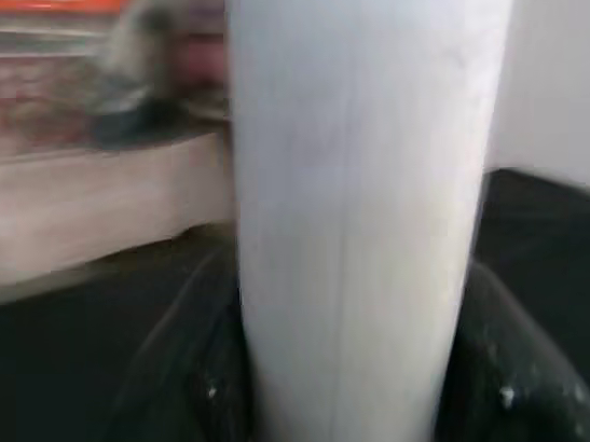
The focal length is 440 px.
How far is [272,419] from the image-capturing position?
0.066m

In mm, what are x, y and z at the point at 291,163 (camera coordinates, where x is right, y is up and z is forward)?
(0, 7, 55)

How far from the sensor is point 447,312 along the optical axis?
60 mm

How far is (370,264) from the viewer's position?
0.055 m

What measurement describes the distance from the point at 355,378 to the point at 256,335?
0.015 metres

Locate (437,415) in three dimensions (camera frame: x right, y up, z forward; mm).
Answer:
(22, -30, 67)

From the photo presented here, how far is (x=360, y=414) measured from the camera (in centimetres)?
6.2

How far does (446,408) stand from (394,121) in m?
0.043

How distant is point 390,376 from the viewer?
59 mm

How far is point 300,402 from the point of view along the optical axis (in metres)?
0.063

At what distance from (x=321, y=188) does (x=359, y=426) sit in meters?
0.035

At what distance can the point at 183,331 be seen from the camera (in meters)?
0.062

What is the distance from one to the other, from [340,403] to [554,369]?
2.8cm

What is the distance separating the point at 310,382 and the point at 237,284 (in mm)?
18

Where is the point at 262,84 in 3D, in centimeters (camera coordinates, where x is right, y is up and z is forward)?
(-0.4, 1.7, 5.5)

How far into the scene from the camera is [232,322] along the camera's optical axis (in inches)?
2.49

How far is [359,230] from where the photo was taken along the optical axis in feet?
0.177

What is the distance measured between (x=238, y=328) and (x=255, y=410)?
14 millimetres
